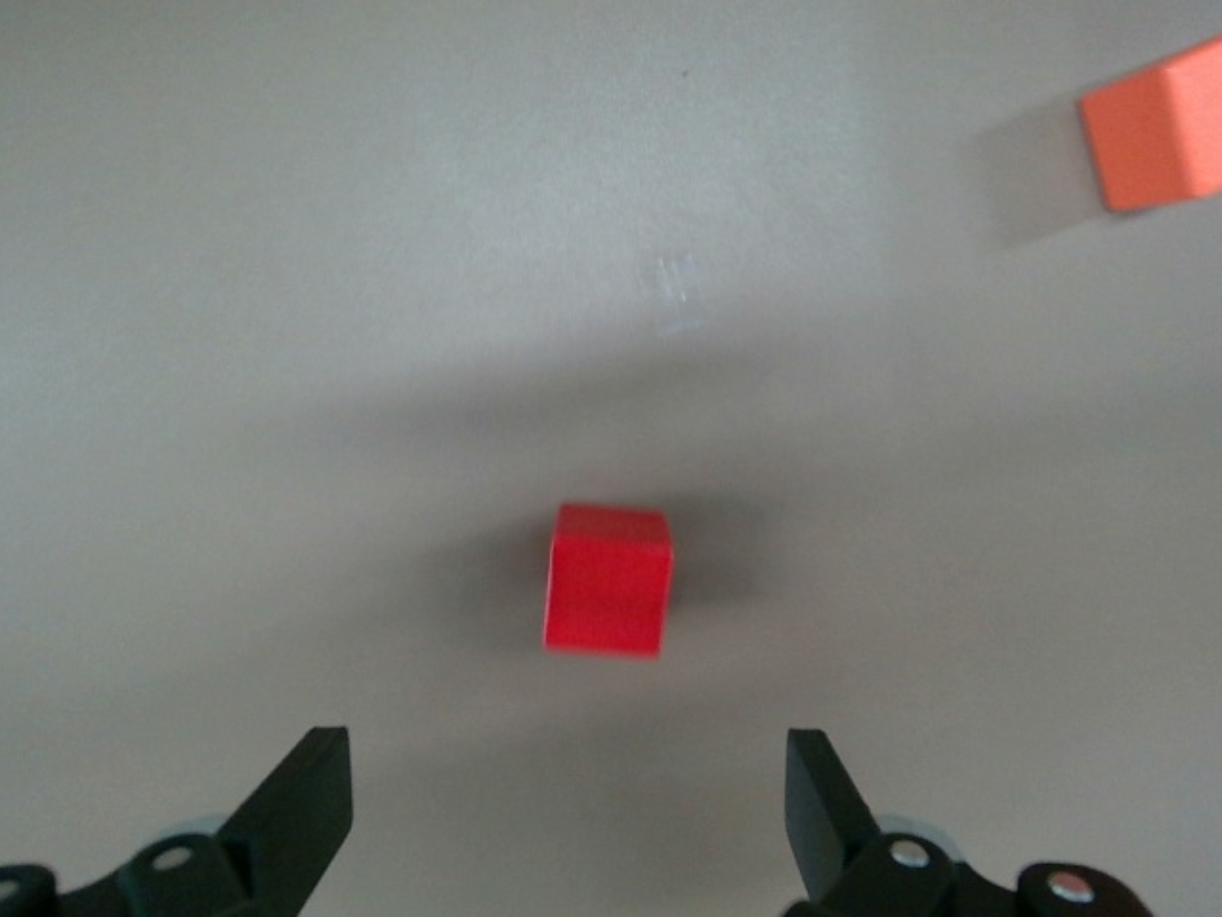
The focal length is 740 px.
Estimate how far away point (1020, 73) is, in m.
0.302
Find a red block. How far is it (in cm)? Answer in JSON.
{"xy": [613, 554], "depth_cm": 29.6}
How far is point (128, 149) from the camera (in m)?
0.297
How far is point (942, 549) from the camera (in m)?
0.350
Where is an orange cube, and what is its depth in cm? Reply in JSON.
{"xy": [1152, 123], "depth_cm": 27.4}
